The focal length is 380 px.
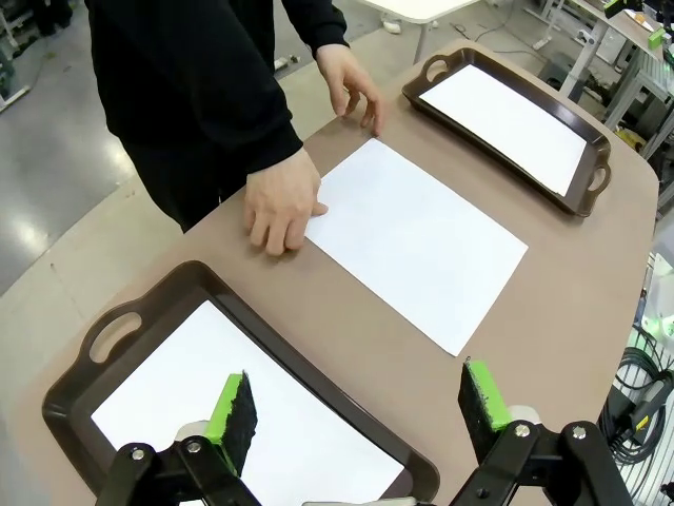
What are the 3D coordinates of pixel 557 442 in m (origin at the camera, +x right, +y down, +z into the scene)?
(0.064, 0.053, 0.087)

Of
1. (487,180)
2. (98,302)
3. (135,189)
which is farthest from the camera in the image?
(135,189)

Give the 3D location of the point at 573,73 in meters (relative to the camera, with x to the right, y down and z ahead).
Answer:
(1.248, -0.969, 1.550)

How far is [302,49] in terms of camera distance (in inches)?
86.27

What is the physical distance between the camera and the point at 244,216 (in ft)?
1.526

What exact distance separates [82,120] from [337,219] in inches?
85.44

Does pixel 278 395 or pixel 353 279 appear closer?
pixel 278 395

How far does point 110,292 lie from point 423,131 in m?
1.357

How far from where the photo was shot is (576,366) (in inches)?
17.12

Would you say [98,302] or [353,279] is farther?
[98,302]

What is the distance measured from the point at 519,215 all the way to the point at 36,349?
1.748m

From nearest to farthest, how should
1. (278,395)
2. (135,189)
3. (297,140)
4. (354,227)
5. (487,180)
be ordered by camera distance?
1. (278,395)
2. (297,140)
3. (354,227)
4. (487,180)
5. (135,189)

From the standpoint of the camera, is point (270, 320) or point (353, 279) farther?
point (353, 279)

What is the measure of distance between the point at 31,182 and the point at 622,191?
8.248 feet

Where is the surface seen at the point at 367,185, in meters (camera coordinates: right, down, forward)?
(0.045, -0.106, 0.543)

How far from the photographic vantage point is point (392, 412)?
1.313 feet

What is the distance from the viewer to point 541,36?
2574 millimetres

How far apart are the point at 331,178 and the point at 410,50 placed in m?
2.233

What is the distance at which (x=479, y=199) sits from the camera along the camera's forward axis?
1.803ft

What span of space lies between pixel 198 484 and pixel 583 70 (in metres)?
2.301

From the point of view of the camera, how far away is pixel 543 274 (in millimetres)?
497

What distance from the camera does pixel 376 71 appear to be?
6.985 feet

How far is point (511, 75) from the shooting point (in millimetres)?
691
